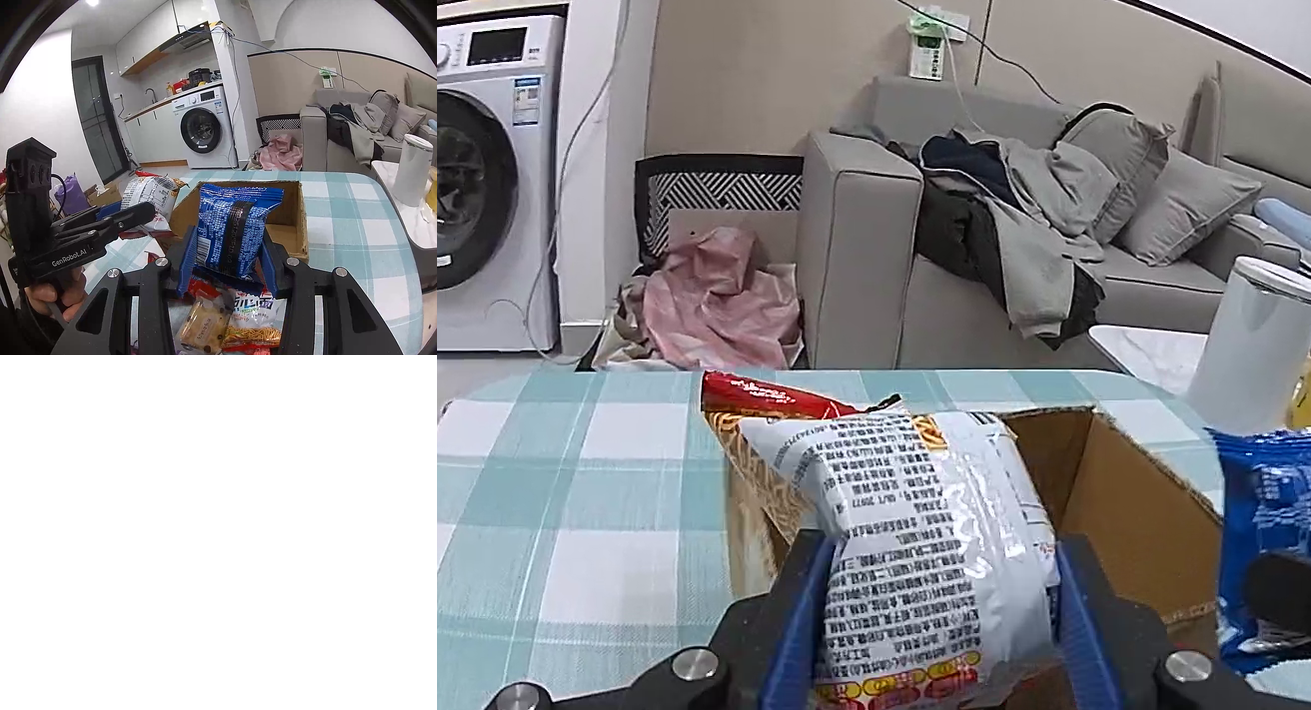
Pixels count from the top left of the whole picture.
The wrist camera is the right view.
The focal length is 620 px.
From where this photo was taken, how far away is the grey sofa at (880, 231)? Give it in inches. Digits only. 53.9
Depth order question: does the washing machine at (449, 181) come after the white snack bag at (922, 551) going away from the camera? Yes.
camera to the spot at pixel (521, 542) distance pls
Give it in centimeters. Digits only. 37.8
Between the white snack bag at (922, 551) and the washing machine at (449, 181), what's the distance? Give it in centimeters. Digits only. 186.6
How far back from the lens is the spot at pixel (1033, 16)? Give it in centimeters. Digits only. 216.7
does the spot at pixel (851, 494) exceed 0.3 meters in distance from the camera No.
